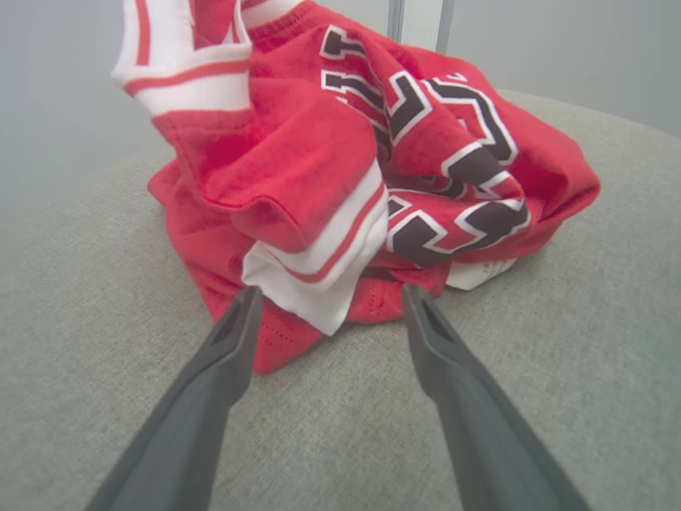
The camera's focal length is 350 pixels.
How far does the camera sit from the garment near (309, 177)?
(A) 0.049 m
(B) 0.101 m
B

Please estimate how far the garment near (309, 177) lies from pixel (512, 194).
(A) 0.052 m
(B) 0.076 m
B

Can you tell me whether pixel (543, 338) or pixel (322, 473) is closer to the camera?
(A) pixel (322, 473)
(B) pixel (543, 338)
A

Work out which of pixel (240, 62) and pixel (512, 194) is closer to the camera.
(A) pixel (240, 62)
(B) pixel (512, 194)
A

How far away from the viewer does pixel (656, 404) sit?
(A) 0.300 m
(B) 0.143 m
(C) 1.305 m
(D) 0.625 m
B

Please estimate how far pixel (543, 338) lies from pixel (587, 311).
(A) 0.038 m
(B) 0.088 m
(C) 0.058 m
A

